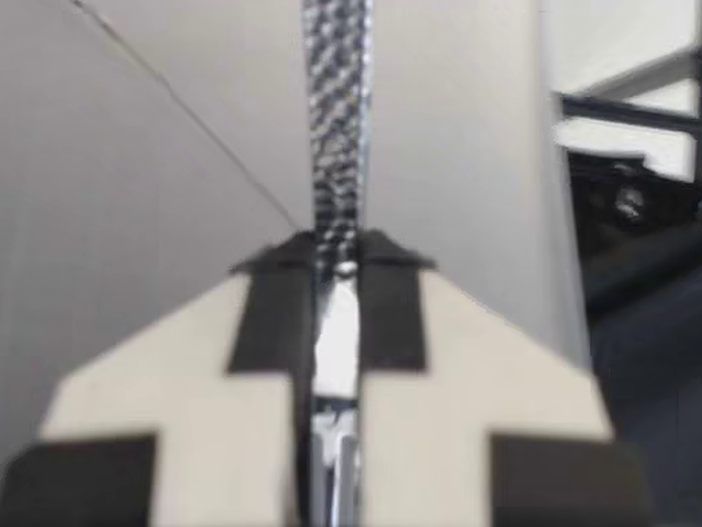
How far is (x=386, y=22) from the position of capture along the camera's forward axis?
70.3 cm

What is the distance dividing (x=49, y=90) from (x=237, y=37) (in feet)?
0.497

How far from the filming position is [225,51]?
66.9cm

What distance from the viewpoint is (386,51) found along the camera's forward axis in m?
0.694

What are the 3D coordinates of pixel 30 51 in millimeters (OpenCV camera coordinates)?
(-239, -158, 632)

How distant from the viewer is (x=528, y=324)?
2.031 ft

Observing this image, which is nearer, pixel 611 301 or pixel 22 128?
pixel 22 128

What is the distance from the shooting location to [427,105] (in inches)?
26.72

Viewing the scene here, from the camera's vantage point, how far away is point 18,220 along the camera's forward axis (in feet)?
1.911

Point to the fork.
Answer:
(337, 86)

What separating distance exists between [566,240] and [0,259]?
40.4 cm

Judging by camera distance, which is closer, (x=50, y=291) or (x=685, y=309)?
(x=50, y=291)

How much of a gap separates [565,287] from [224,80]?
301 millimetres

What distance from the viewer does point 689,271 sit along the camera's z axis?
154.7cm

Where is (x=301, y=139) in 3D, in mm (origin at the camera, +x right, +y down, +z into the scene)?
(-38, -94, 651)

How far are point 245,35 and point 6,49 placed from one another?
0.592 feet

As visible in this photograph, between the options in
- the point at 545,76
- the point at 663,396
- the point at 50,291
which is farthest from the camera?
the point at 663,396

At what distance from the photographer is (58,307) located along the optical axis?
1.860 ft
